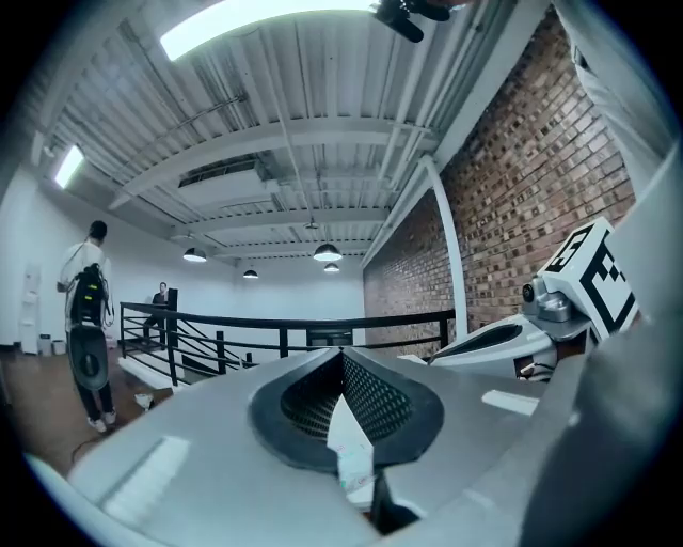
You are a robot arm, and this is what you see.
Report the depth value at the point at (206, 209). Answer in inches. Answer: 104 in.
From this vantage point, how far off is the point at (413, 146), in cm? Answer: 134 cm.
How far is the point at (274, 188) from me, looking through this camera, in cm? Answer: 201 cm.
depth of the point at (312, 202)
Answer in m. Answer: 3.02 m.
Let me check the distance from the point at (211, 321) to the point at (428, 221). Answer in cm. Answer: 259 cm.
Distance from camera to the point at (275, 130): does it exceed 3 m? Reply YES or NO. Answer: NO.
